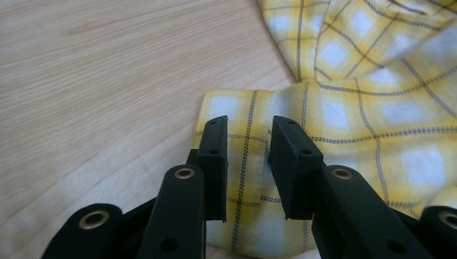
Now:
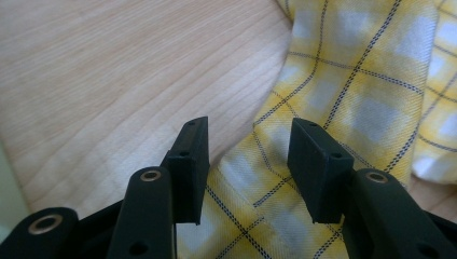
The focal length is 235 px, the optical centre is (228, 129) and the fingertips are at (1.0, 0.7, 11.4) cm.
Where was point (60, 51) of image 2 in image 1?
[44, 90]
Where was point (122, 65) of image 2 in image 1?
[110, 113]
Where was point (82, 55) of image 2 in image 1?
[67, 97]
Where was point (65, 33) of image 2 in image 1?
[52, 71]
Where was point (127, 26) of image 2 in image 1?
[122, 69]
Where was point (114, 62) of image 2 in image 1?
[102, 108]
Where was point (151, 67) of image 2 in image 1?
[142, 118]
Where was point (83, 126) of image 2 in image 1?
[55, 183]
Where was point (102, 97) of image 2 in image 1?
[83, 149]
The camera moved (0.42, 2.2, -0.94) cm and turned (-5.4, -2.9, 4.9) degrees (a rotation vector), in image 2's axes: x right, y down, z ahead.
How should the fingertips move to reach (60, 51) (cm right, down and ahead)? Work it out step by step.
Same point in image 1: (44, 90)
Lens distortion: small
Without the rotation = (44, 90) rotated by (5.4, 2.9, -4.9) degrees = (56, 84)
Parallax in y = 84 - 51 = 33 px
Pixels from centre = 84 - 129 = -45 px
Depth = (focal length × move down - pixels from centre × move ahead) / parallax = (235 × 2.2 - (-45) × (-0.94)) / 33 = (517 - 42.3) / 33 = 474.7 / 33 = 14.4 cm
Right of the camera ≈ -10.4 cm
Down from the camera ≈ -4.9 cm
Offset = (right, down, depth) - fingertips = (-10.4, -4.9, 14.4) - (1.0, 0.7, 11.4) = (-11.4, -5.6, 3.0) cm
Between the fingers? no
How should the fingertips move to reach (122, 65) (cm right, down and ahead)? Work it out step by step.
Same point in image 1: (110, 113)
Lens distortion: small
Without the rotation = (110, 113) rotated by (5.4, 2.9, -4.9) degrees = (122, 101)
Parallax in y = 101 - 65 = 36 px
Pixels from centre = 101 - 129 = -28 px
Depth = (focal length × move down - pixels from centre × move ahead) / parallax = (235 × 2.2 - (-28) × (-0.94)) / 36 = (517 - 26.32) / 36 = 490.68 / 36 = 13.6 cm
Right of the camera = (x - centre x) × depth / focal length = (122 - 228) × 13.6 / 235 = -6.1 cm
Down from the camera = (y - centre y) × depth / focal length = (65 - 129) × 13.6 / 235 = -3.7 cm
Offset = (right, down, depth) - fingertips = (-6.1, -3.7, 13.6) - (1.0, 0.7, 11.4) = (-7.1, -4.4, 2.2) cm
Between the fingers? no
